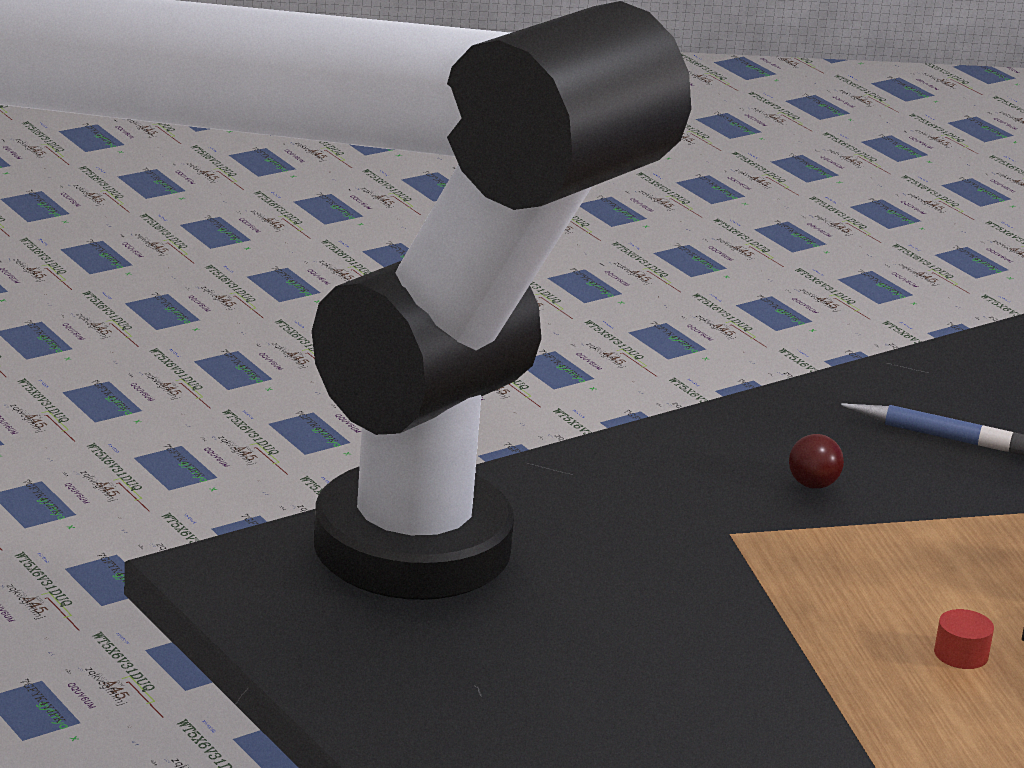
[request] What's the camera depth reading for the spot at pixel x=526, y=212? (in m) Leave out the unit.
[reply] 1.68
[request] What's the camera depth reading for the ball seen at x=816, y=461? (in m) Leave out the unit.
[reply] 1.98
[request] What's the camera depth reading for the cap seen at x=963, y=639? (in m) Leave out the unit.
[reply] 1.80
